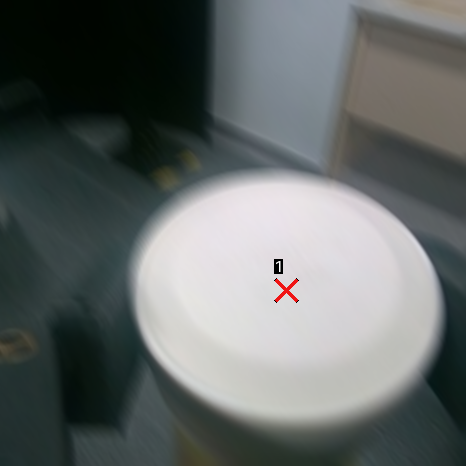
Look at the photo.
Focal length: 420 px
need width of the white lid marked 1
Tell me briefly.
Roughly 5.8 cm.
